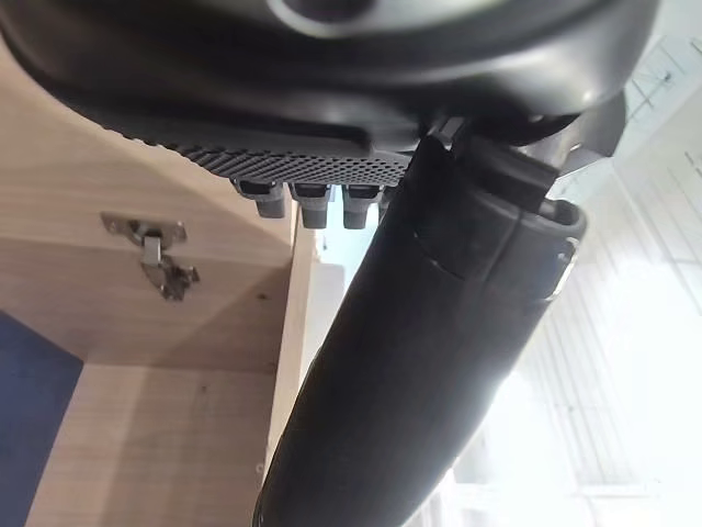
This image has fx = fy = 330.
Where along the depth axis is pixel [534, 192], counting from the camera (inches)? 1.7 inches.
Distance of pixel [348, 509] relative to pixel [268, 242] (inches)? 9.8 inches.
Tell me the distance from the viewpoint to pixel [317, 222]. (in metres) 0.168 metres.
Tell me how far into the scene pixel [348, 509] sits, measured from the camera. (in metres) 0.063 metres.
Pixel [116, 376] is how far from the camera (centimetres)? 55.2 centimetres.
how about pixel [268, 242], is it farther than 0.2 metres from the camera Yes.
